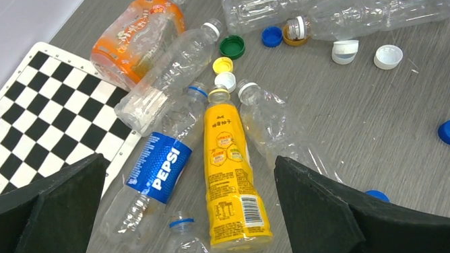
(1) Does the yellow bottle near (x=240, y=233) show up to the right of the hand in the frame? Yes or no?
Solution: yes
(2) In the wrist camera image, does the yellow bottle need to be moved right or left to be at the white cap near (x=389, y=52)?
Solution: right
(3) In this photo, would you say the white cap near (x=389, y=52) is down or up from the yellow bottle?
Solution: up
